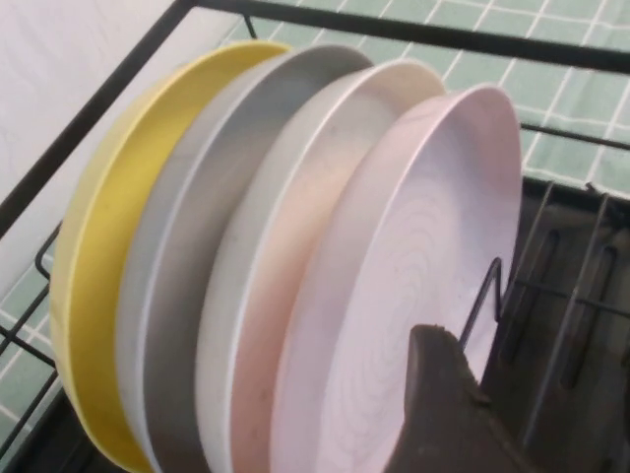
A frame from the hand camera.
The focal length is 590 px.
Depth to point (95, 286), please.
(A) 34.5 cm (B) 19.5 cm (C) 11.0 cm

B

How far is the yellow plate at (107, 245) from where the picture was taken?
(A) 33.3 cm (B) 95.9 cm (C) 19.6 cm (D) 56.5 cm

C

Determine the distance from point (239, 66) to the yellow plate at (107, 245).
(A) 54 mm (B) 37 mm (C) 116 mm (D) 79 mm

D

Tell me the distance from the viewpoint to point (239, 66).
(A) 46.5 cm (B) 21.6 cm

B

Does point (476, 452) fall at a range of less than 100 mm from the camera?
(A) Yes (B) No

A

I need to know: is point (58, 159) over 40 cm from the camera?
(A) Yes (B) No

B

